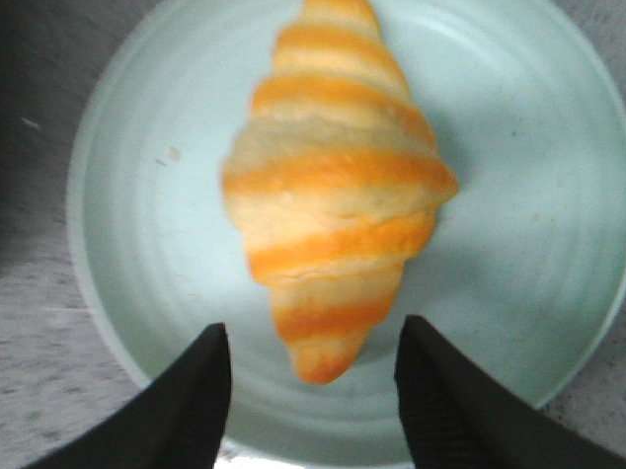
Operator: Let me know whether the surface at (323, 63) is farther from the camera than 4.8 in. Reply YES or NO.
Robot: YES
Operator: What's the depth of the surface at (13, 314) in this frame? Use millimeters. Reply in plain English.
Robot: From the lens, the surface at (13, 314) is about 193 mm away.
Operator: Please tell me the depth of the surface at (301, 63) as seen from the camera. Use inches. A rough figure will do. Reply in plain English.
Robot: The surface at (301, 63) lies at roughly 7 in from the camera.
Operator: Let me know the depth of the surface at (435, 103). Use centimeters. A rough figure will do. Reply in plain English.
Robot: Looking through the camera, the surface at (435, 103) is about 20 cm away.
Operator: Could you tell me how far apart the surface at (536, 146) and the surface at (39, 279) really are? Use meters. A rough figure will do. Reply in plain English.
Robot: The surface at (39, 279) lies at a distance from the surface at (536, 146) of about 0.20 m.
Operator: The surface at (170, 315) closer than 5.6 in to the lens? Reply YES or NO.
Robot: NO
